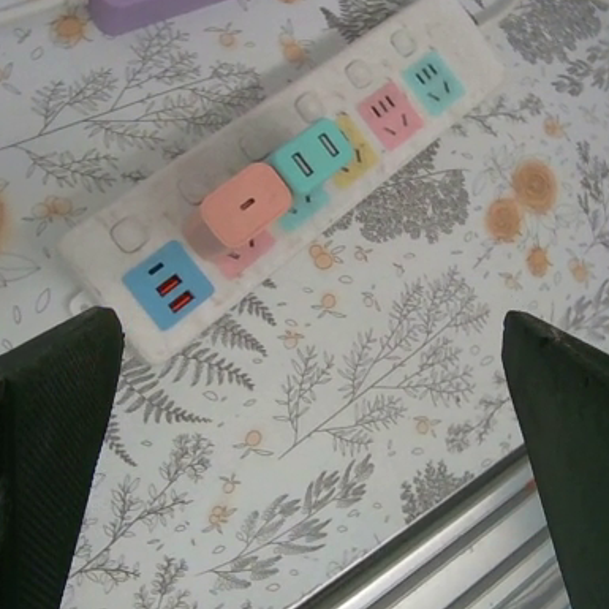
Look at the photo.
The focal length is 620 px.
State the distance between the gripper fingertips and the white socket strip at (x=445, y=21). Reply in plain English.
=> The gap from the gripper tips to the white socket strip is around 12.4 inches.
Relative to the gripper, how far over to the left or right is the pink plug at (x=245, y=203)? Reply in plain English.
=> Measured sideways from the fingers, the position of the pink plug at (x=245, y=203) is 1.2 inches to the left.
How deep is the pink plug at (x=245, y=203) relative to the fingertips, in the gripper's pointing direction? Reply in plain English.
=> For the fingertips to be even with the pink plug at (x=245, y=203), the arm must advance 4.5 inches.
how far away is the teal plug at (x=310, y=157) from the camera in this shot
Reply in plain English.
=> The teal plug at (x=310, y=157) lies at roughly 11.7 inches from the camera.
